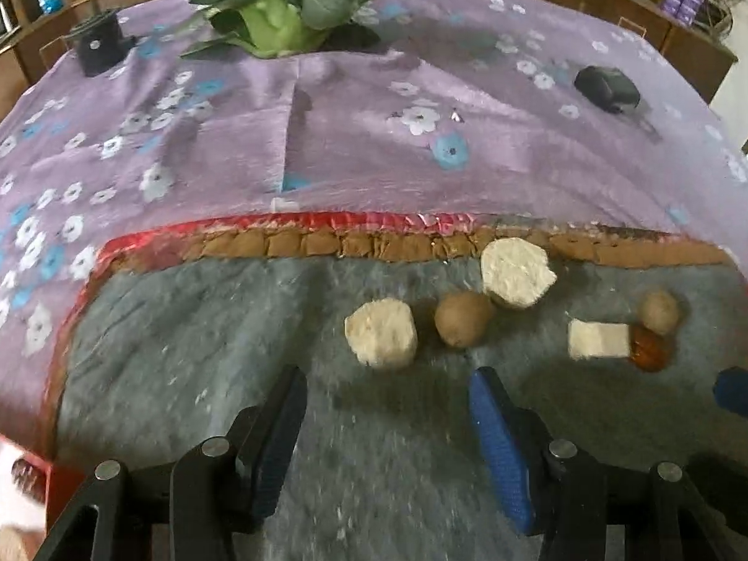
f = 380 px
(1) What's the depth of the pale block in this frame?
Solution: 129 millimeters
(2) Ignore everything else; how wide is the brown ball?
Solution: 20 millimeters
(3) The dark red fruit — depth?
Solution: 135 millimeters
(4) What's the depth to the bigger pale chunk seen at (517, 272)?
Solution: 143 millimeters
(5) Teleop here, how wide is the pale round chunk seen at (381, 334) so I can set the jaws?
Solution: 24 millimeters
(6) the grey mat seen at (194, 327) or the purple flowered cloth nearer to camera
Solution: the grey mat
